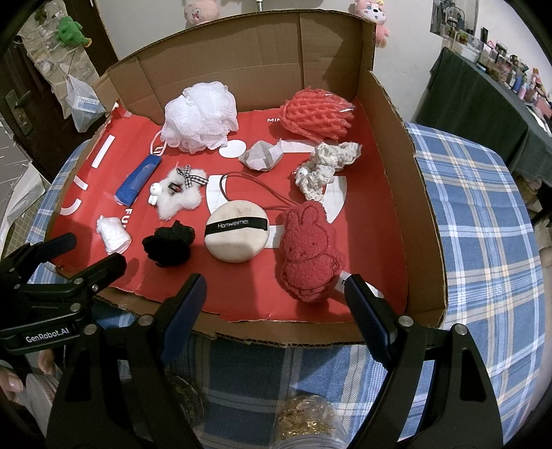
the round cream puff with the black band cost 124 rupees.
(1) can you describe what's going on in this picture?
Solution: an open cardboard box with a red bottom holds a mix of small soft items, like a mesh pouf, a round puff and some fuzzy toys. it sits on a plaid cloth, with black gripper fingers reaching in from the bottom edge. there's a dark-draped table with bottles in the background.
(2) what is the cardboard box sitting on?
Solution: a blue and white plaid cloth
(3) Which is nearest the camera out of the spot at (114,269) and the cream scrunchie located at (324,165)?
Solution: The spot at (114,269) is closer.
(4) So how far away from us is the red plush bunny located at (308,250) in this picture? No need to be exact.
Solution: About 133 millimeters from the camera.
(5) If you measured straight from the beige powder puff located at (236,236) to the red plush bunny located at (308,250) with a ruler, what would you get? No need to be exact.
Solution: Looks like 60 millimeters.
(6) Going by depth from the camera, is the spot at (414,103) the nearer one relative to the spot at (145,59)?
Solution: no
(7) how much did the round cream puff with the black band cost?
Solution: 124 rupees
